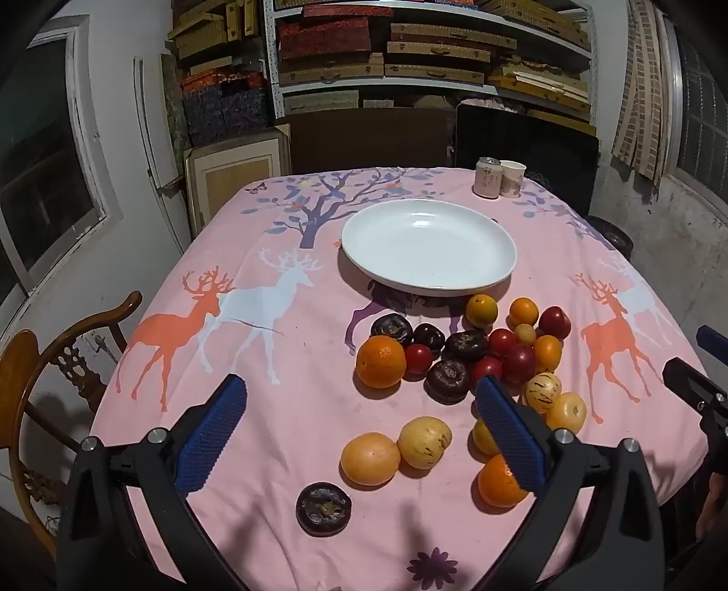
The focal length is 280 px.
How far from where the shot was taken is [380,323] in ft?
0.941

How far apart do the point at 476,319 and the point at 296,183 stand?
59.3cm

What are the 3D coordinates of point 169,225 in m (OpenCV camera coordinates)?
(-1.093, -0.426, 1.298)

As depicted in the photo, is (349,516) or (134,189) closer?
(349,516)

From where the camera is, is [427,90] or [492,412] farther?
[427,90]

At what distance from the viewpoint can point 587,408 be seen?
198 mm

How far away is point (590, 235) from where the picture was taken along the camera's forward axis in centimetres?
44.2

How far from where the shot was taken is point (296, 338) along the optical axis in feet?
0.985

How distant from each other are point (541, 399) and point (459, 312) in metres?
0.150

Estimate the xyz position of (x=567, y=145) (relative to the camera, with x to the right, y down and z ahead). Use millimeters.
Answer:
(1211, -900, 1102)

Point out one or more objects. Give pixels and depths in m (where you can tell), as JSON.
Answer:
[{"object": "dark fruit", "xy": [323, 508], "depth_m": 0.154}, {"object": "wooden chair", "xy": [41, 364]}, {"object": "drink can", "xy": [488, 177], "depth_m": 0.550}, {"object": "paper cup", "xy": [512, 178], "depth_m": 0.553}, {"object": "white plate", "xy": [482, 214]}, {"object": "pale striped melon", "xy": [424, 442], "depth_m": 0.177}]

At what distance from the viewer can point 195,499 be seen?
0.160 meters

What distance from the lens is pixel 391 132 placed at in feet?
4.139

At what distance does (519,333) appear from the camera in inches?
10.42

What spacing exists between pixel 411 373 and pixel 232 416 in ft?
0.648

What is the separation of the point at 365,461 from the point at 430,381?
97mm

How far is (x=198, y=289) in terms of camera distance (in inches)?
14.16

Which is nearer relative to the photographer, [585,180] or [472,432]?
[472,432]
